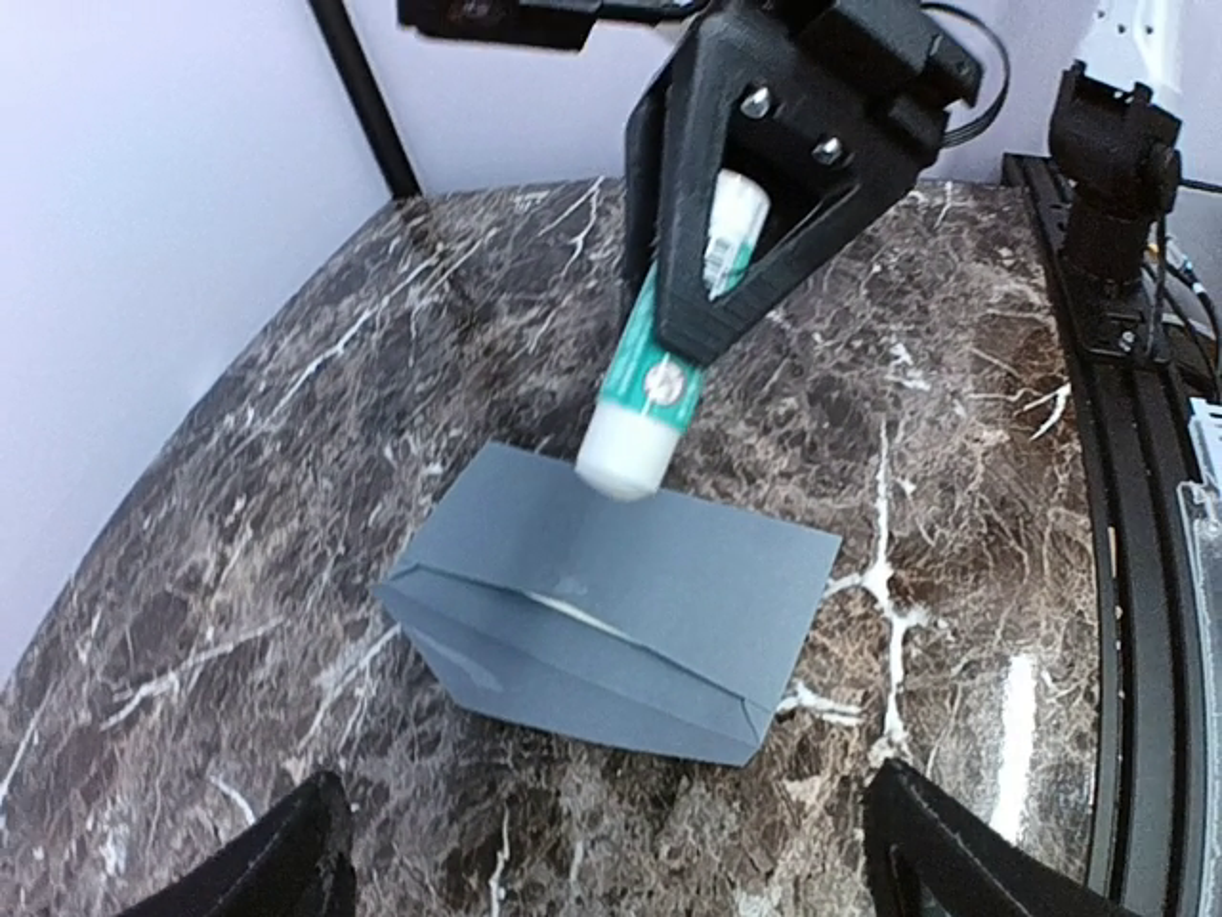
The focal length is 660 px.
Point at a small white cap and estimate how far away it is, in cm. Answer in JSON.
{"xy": [625, 453], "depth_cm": 15.1}
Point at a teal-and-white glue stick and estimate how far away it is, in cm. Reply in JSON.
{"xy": [652, 386], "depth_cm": 15.0}
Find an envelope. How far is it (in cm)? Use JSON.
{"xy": [642, 625], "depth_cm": 29.3}
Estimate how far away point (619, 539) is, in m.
0.33
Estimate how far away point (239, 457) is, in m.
0.47
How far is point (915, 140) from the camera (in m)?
0.14
